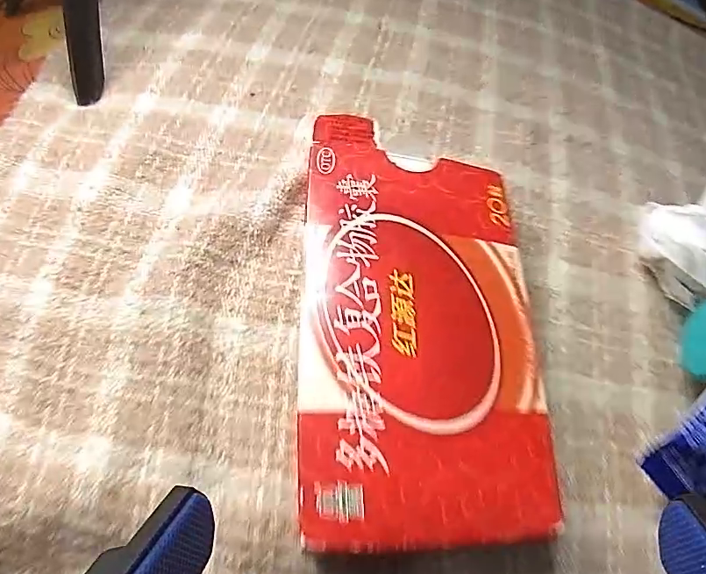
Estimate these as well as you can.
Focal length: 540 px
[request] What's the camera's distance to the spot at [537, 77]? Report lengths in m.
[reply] 0.276 meters.
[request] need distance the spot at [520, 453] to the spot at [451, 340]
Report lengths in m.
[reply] 0.039 meters.
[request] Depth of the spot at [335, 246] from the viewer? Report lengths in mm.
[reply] 169 millimeters.
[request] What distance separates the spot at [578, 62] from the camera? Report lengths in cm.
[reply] 29.6 centimeters.
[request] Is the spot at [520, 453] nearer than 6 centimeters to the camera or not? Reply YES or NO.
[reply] NO.
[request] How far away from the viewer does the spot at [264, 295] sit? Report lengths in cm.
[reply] 18.5 centimeters.
